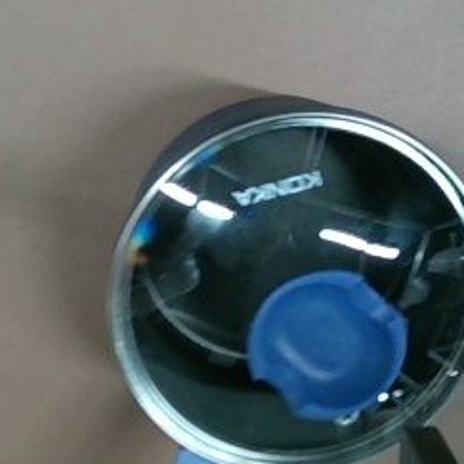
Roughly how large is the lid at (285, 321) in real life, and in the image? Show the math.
Physical size ≈ 16.7 cm
Edges: (219, 460), (380, 123)
Size in pixels = sqrt((380 - 219)^2 + (460 - 123)^2) = 373 px
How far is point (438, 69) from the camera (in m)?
0.396
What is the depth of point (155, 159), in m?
0.392
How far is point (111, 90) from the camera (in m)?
0.382
